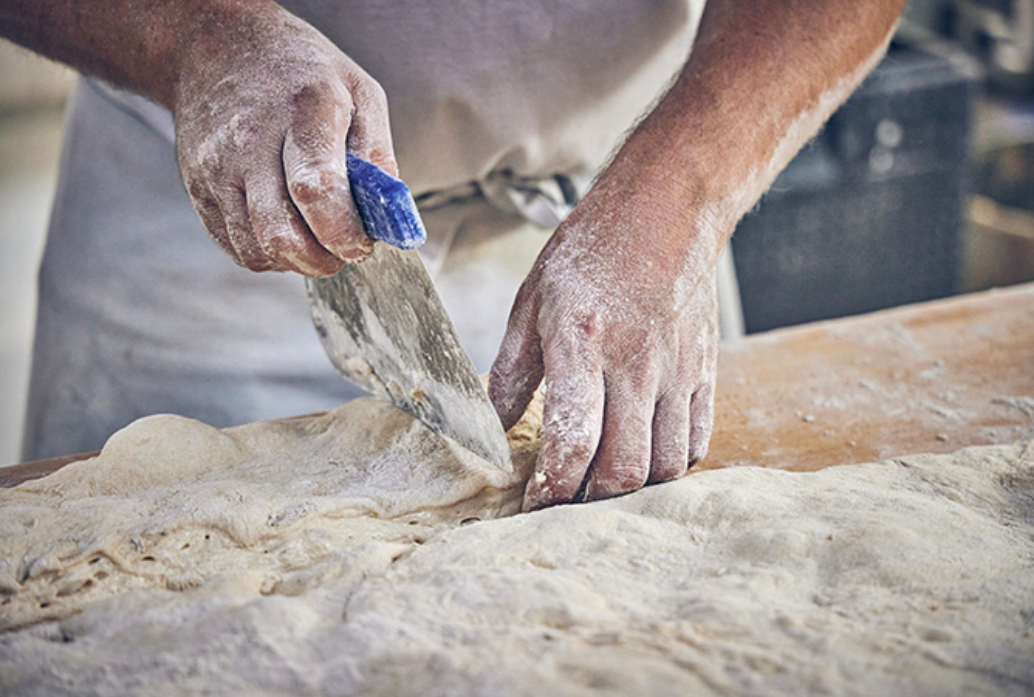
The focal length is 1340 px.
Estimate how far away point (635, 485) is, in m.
0.509
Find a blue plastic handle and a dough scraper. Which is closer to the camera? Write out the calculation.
Blue plastic handle: at (384, 205), depth ≈ 46.5 cm
Dough scraper: at (401, 324), depth ≈ 51.9 cm
Depths: 46.5 < 51.9
Closer to the camera: blue plastic handle
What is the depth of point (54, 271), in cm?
72.0
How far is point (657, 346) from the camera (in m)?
0.519
